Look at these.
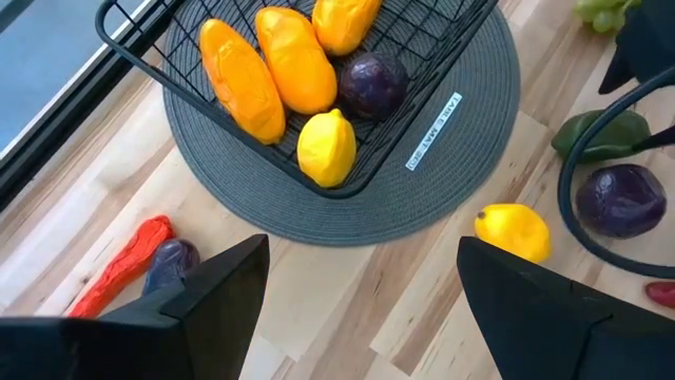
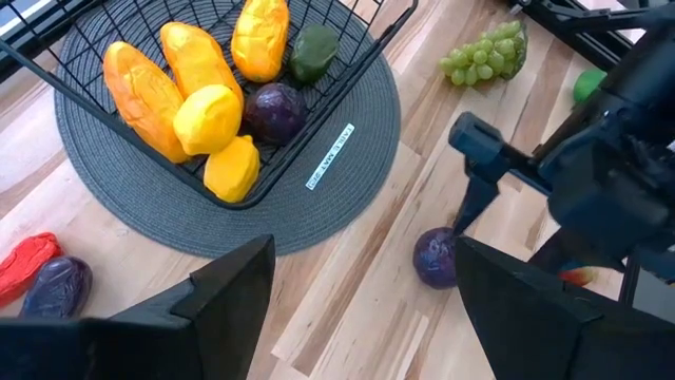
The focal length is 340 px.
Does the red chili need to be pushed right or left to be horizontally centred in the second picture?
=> Right
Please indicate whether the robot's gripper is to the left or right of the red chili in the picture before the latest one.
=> Right
